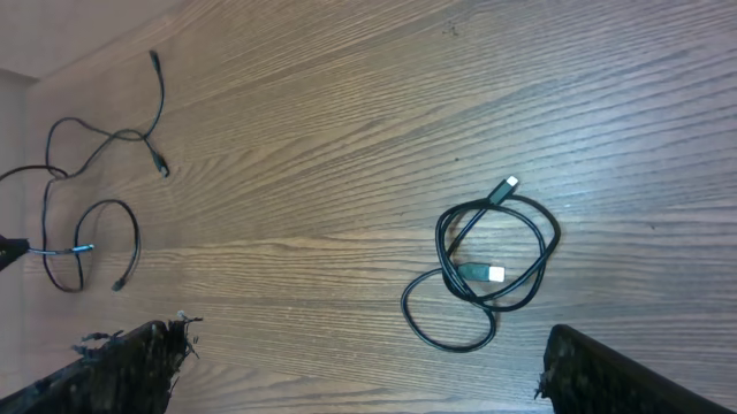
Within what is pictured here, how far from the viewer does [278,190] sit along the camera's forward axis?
1.521 feet

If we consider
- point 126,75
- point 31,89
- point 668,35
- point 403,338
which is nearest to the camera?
point 668,35

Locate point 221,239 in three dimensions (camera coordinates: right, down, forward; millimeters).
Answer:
(-195, 47, 506)

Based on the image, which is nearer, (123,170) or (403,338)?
(403,338)

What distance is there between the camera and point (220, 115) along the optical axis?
518 millimetres

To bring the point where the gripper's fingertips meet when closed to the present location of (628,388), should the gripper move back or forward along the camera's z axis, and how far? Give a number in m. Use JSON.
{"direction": "back", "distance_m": 0.028}

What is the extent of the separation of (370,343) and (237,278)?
202mm

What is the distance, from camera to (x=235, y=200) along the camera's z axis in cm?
49.7

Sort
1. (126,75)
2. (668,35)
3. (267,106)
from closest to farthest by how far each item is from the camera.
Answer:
(668,35) < (267,106) < (126,75)

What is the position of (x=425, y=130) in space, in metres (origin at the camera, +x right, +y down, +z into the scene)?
(0.061, -0.075, 0.376)

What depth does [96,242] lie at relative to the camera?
65.5 cm

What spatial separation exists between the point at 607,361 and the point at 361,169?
348mm

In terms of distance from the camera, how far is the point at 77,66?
2.337 ft

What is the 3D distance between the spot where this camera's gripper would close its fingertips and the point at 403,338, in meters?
0.304

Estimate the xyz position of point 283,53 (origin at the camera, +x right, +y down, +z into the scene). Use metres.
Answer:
(-0.102, -0.191, 0.469)

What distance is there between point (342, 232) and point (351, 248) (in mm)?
21

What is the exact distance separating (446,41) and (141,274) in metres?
0.558

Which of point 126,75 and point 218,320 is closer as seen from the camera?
point 218,320

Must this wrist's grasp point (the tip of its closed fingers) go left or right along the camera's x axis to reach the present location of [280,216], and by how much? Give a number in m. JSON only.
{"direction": "left", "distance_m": 0.104}

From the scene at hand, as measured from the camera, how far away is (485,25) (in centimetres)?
35.3

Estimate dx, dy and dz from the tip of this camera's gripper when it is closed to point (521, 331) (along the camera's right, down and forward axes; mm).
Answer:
(137, 77, 233)

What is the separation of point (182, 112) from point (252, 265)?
0.867ft

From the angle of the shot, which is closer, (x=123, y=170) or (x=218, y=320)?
(x=218, y=320)

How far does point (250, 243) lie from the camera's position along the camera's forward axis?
0.481 m

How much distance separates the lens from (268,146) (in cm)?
47.4

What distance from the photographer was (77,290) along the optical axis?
0.677 metres

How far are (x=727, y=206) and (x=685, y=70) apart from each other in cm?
10.6
